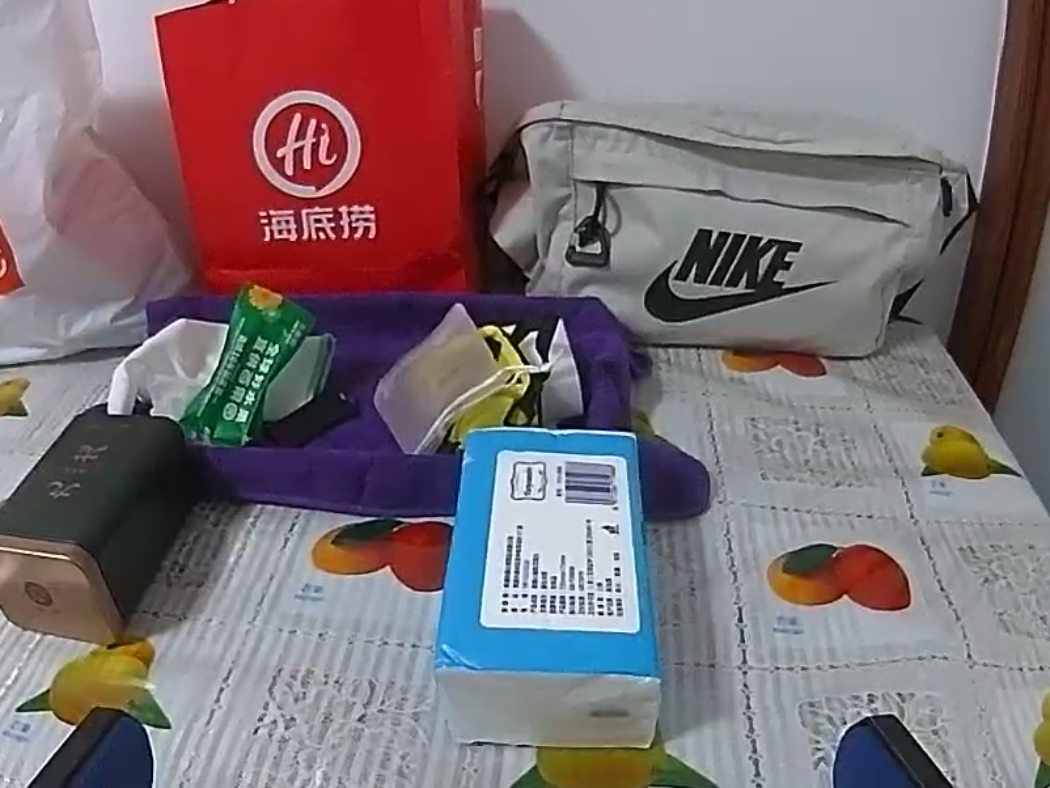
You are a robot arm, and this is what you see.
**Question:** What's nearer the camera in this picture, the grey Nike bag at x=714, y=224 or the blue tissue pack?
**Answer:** blue tissue pack

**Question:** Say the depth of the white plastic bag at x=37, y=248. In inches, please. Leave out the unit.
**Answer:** 20.7

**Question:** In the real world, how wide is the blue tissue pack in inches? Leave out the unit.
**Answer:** 3.4

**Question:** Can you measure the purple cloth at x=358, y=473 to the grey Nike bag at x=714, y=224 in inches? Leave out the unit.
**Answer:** 12.4

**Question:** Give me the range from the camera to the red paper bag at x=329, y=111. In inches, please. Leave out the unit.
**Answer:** 21.0

